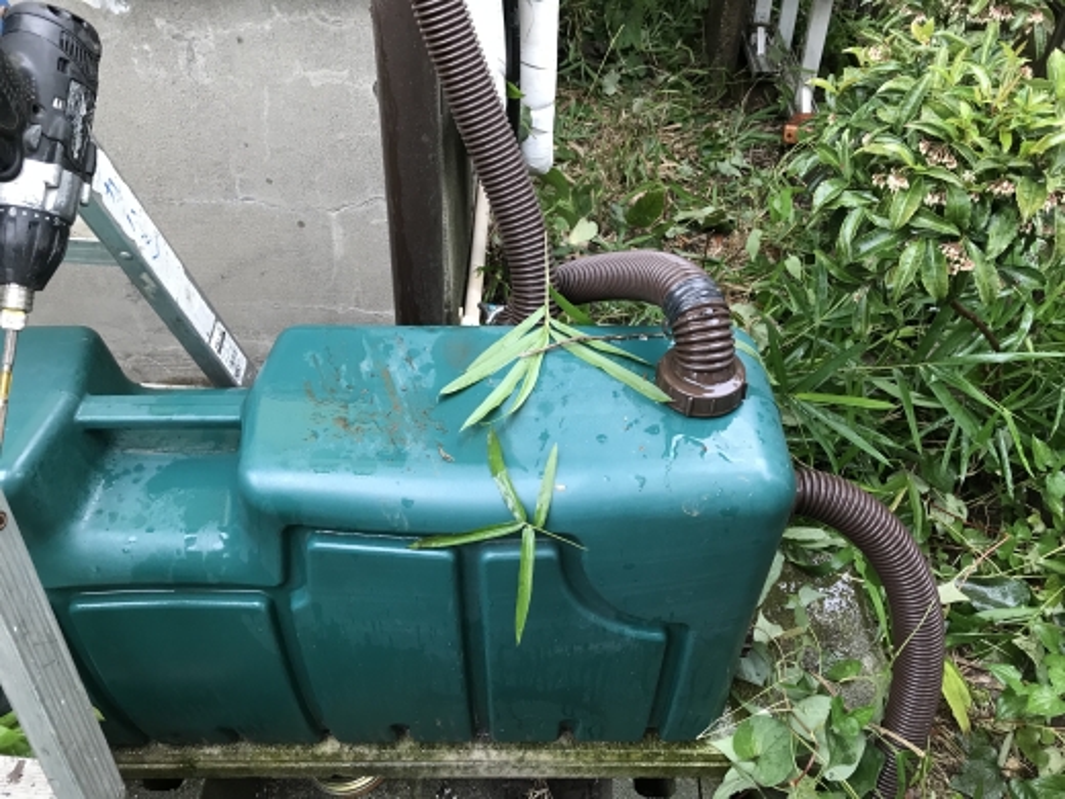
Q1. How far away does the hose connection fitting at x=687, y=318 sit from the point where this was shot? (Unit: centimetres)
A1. 117.7

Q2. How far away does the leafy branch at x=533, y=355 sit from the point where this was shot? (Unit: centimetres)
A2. 122.5

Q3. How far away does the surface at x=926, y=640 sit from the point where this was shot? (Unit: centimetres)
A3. 144.5

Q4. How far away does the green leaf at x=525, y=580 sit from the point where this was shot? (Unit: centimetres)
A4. 115.0

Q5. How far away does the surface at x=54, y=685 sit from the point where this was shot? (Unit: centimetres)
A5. 107.3

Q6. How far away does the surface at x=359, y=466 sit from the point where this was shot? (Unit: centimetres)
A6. 113.8

